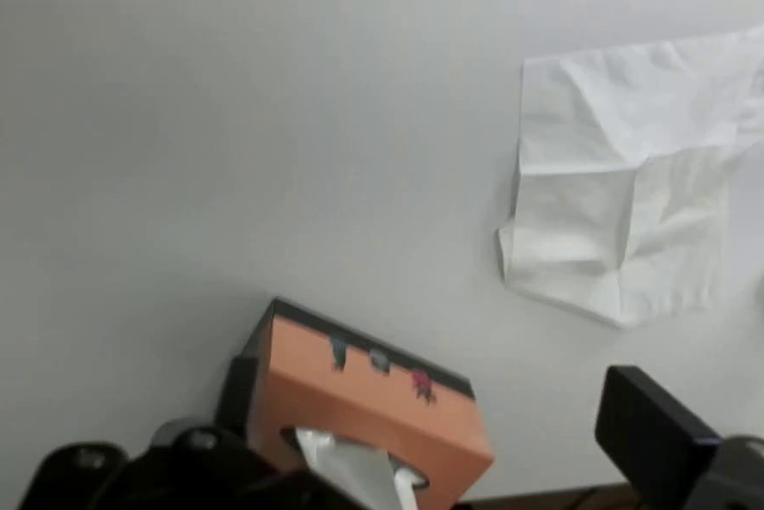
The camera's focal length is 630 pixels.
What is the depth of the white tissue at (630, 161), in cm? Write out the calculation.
True span ≈ 25.1 cm
Edge pixels: (587, 313), (664, 42)
Apparent span = √((664 - 587)² + (313 - 42)²) = 282 px
Distance = focal length × true span / apparent span = 630 × 25.1 / 282 = 56.1 cm
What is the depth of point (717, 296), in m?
0.637
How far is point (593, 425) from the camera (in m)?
0.728
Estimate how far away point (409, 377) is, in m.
0.626
